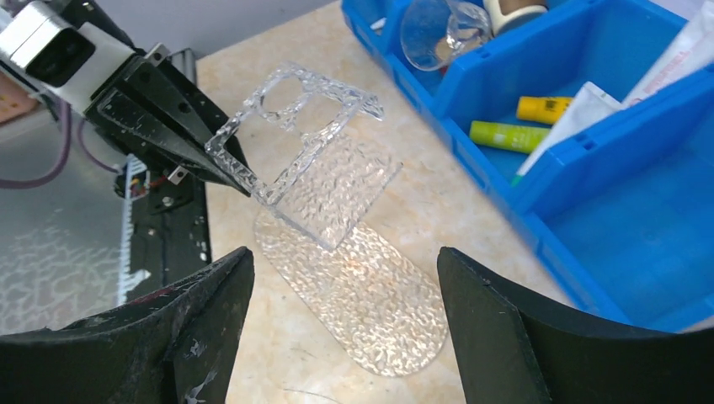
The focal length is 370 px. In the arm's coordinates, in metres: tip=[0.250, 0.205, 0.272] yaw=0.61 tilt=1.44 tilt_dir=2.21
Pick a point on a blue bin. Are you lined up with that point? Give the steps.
Blue bin: pixel (605, 212)
Spot straight below the gripper: (405, 362)
Gap right in the image ≈ 0.227 m
Gap up in the image ≈ 0.139 m
Image right, in the arm's axes = (cos(yaw), sin(yaw)) = (cos(0.61), sin(0.61)) = (0.820, 0.573)
Image up, in the arm's axes = (-sin(yaw), cos(yaw)) = (-0.573, 0.820)
Move = gap right × image right + gap up × image up = 0.227 × (0.820, 0.573) + 0.139 × (-0.573, 0.820) = (0.106, 0.244) m
New position = tip + move = (0.250, 0.205) + (0.106, 0.244) = (0.356, 0.449) m
Length of the move = √(0.106² + 0.244²) = 0.266 m
Lined up (within 0.02 m)? 0.266 ≥ 0.02, so no
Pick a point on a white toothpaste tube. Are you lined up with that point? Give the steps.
White toothpaste tube: pixel (688, 55)
Spot straight below the gripper: (405, 362)
Gap right in the image ≈ 0.296 m
Gap up in the image ≈ 0.238 m
Image right, in the arm's axes = (cos(yaw), sin(yaw)) = (cos(0.61), sin(0.61)) = (0.820, 0.573)
Image up, in the arm's axes = (-sin(yaw), cos(yaw)) = (-0.573, 0.820)
Move = gap right × image right + gap up × image up = 0.296 × (0.820, 0.573) + 0.238 × (-0.573, 0.820) = (0.106, 0.365) m
New position = tip + move = (0.250, 0.205) + (0.106, 0.365) = (0.356, 0.570) m
Length of the move = √(0.106² + 0.365²) = 0.380 m
Lined up (within 0.02 m)? 0.380 ≥ 0.02, so no
